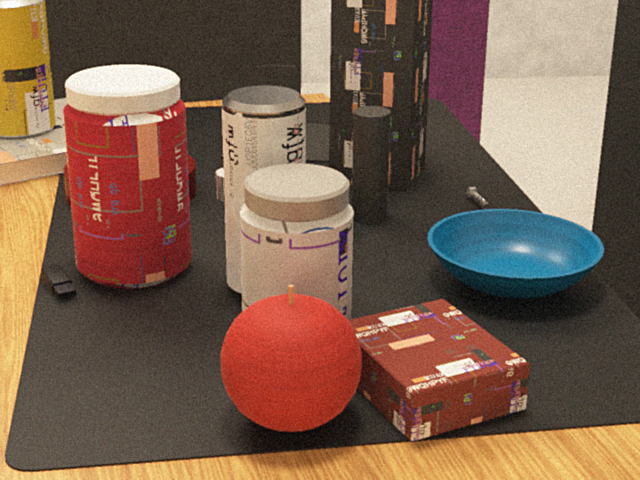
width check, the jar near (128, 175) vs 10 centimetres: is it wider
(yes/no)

no

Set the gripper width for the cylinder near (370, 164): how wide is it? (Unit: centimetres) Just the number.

2.7

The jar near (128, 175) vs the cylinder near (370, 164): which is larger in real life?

jar

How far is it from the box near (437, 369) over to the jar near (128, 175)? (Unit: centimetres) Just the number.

24.6

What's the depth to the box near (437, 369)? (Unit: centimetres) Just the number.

58.2

